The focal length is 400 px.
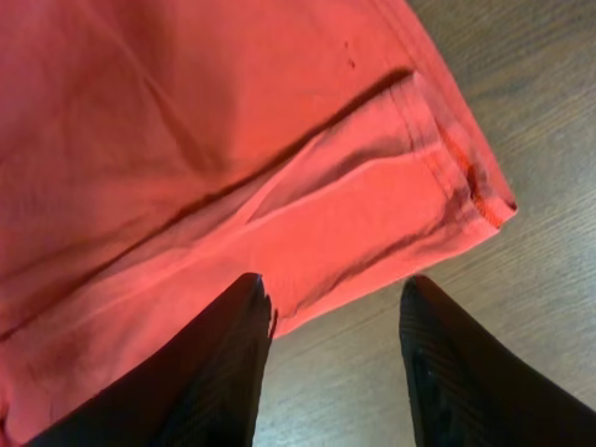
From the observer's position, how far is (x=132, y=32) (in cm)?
27.0

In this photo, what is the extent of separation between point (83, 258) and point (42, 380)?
0.440 ft

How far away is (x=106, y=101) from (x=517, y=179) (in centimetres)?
27.4

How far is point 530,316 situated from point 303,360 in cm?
15.5

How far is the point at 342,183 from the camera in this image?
0.245 m

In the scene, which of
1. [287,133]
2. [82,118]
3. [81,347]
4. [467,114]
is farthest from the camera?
[81,347]

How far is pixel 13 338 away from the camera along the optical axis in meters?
0.375

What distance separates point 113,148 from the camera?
0.971ft

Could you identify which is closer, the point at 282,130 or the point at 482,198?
the point at 482,198

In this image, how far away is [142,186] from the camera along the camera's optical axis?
0.971 feet

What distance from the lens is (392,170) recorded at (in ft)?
0.763

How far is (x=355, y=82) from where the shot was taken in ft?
0.764

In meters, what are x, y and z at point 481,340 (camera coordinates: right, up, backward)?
(0.031, -0.020, -0.065)

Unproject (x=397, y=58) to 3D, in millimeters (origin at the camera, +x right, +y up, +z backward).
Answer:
(57, 93, -222)

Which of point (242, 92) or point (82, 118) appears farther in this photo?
point (82, 118)

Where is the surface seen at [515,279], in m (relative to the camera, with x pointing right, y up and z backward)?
(0.131, -0.034, -0.232)

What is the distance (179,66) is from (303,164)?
104mm

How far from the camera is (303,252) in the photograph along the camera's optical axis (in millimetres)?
267

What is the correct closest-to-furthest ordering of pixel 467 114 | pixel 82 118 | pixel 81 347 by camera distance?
pixel 467 114, pixel 82 118, pixel 81 347

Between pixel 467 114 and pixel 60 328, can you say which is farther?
pixel 60 328

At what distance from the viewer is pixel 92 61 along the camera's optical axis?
11.21 inches

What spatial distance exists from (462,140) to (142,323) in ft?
0.886

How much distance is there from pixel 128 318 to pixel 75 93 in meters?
0.172
